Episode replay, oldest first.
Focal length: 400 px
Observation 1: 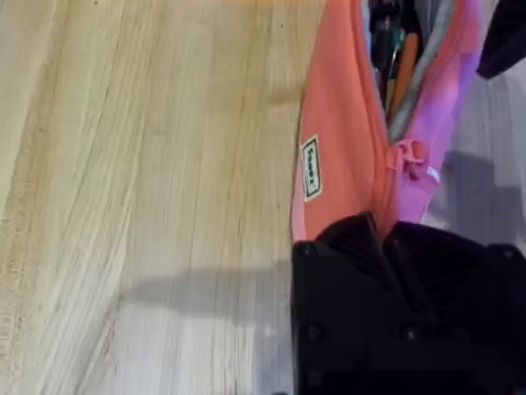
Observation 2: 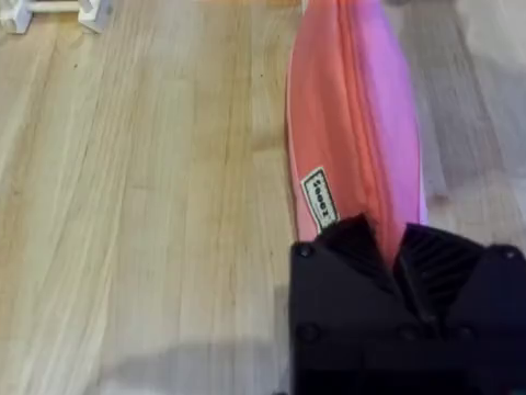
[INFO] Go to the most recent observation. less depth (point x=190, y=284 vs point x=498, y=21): point x=190, y=284
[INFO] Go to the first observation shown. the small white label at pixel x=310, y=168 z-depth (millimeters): 215
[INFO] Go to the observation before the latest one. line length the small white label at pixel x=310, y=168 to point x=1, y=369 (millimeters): 233
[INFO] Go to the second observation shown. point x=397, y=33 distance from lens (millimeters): 341
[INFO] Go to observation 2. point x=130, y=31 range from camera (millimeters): 359
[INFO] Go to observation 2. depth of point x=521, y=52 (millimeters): 322
